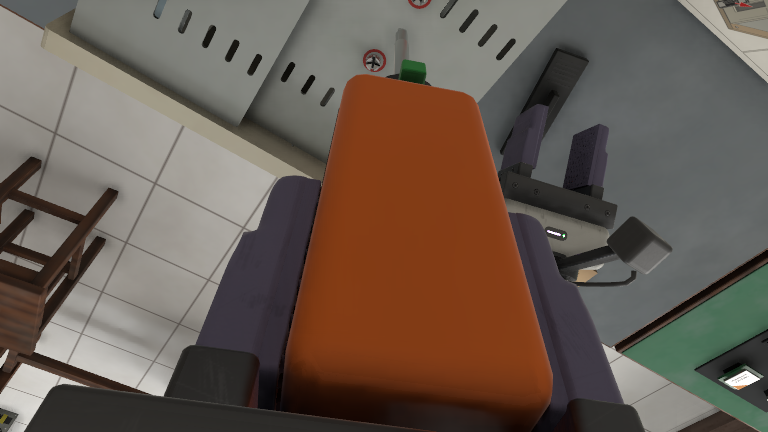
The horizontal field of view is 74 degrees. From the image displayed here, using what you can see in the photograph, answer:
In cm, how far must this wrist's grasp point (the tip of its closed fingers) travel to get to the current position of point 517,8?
18.6

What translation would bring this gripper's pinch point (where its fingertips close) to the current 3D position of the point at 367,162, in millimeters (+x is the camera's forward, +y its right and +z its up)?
(-19, -7, 21)

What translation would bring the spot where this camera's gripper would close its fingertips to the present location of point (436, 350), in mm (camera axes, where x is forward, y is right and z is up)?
(-56, 4, -10)

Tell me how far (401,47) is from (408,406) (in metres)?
0.185

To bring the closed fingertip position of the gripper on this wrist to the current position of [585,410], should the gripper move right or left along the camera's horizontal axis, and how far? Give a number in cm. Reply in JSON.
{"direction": "right", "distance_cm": 2.8}

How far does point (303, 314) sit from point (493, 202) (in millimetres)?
51

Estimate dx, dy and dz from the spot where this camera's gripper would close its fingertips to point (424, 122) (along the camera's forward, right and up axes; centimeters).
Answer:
(0.1, 0.7, 3.4)

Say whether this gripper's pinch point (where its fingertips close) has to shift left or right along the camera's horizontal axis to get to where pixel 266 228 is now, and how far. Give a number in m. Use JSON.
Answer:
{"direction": "left", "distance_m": 0.027}

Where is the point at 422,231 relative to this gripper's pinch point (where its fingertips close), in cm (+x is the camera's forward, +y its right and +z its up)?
(-3.5, 0.4, 0.7)

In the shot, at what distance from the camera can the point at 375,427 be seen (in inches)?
2.55

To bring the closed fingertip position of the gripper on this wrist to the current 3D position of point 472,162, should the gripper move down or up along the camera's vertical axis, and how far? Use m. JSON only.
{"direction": "up", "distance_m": 0.022}

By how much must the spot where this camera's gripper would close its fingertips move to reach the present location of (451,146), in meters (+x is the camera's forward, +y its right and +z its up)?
(-0.006, 0.013, 0.027)

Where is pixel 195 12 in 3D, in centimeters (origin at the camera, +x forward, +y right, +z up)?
(25.4, -9.4, 10.2)

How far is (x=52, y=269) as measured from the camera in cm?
130.7

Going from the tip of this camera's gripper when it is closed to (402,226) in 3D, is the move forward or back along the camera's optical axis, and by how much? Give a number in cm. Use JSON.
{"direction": "back", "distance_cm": 3.5}

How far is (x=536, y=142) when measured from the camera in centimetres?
39.3

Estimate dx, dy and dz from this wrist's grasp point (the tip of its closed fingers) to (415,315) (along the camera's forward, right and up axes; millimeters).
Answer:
(-52, 1, -6)

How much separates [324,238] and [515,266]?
0.036 meters

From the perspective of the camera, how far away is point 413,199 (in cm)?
10.4

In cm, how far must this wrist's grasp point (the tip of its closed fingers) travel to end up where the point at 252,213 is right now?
155.8
